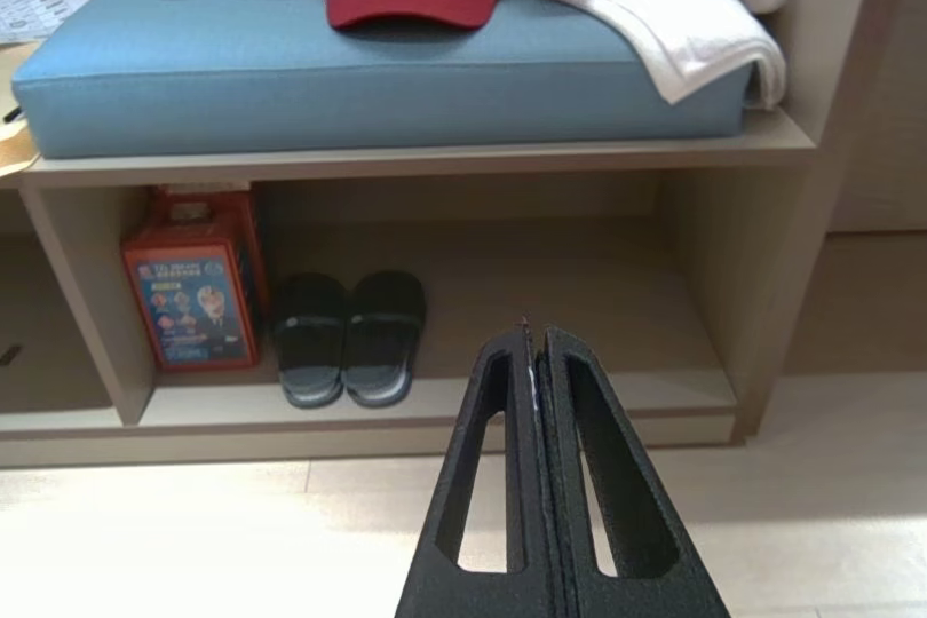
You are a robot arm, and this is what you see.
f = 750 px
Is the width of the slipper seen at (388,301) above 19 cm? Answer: no
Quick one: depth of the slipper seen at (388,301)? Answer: The camera is separated from the slipper seen at (388,301) by 1099 mm.
